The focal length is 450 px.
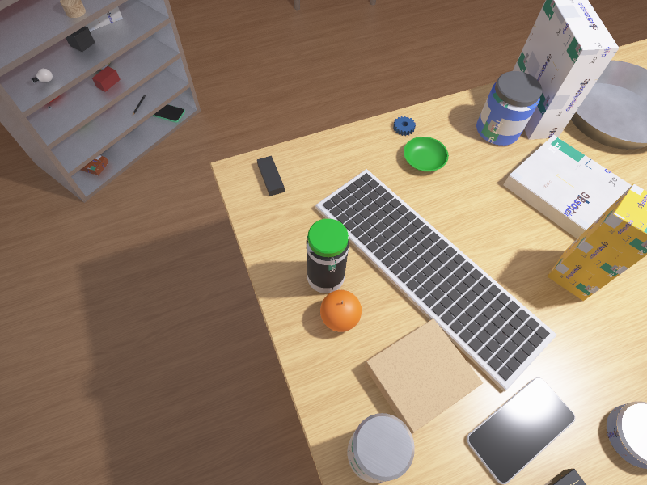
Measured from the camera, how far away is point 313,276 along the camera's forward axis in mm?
702

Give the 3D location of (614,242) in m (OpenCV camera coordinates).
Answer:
(0.406, -0.001, 0.629)

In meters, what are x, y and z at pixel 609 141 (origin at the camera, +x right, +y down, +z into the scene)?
(0.570, -0.202, 0.897)

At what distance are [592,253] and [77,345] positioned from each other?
1.39 m

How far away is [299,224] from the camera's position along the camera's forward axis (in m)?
0.81

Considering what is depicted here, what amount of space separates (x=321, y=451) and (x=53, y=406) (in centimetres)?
102.8

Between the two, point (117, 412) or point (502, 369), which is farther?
point (117, 412)

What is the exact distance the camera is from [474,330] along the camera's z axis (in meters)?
0.70

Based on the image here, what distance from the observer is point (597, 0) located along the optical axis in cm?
230.4

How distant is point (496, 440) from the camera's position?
24.97 inches

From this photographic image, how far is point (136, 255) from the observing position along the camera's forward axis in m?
1.53

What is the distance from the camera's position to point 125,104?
1.67 meters

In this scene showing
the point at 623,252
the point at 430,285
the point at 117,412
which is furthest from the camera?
the point at 117,412

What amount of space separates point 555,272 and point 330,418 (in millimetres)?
440

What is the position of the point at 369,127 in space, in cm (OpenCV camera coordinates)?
(9.5, -23.9, 93.3)

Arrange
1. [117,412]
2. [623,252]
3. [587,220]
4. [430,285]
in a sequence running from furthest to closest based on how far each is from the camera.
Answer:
[117,412]
[587,220]
[430,285]
[623,252]

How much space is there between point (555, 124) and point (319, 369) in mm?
666

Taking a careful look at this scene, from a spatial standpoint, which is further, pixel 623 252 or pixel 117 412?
pixel 117 412

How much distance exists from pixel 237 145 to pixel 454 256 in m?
1.23

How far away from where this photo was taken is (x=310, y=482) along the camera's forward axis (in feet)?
3.96

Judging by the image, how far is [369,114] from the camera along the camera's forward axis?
1879mm

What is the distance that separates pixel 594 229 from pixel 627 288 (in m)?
0.18
